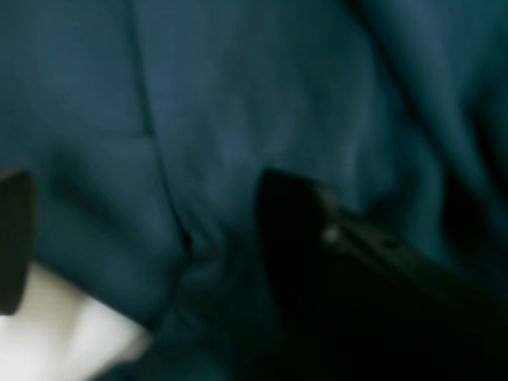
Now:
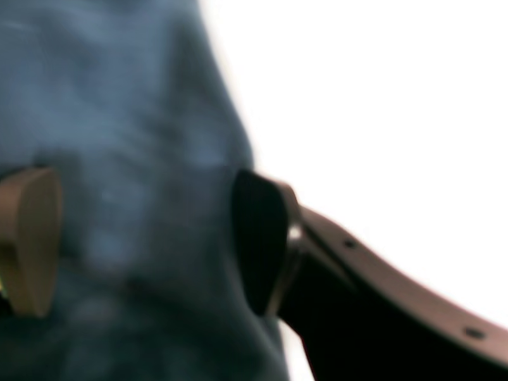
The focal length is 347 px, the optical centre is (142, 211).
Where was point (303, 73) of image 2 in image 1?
out of view
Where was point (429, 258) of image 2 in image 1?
out of view
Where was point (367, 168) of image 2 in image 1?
out of view
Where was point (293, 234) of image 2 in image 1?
on the gripper
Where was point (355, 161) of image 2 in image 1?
out of view
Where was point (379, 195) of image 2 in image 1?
out of view
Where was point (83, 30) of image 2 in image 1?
out of view
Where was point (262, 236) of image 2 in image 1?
on the gripper
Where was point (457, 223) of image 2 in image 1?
out of view
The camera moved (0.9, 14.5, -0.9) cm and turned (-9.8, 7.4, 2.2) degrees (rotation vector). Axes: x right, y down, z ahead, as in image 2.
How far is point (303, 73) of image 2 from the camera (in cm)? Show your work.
Same point in image 1: out of view, so can't triangulate
Estimated depth ~ 13.1 cm
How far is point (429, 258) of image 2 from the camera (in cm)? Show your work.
Same point in image 1: out of view, so can't triangulate
Estimated depth ~ 12.4 cm
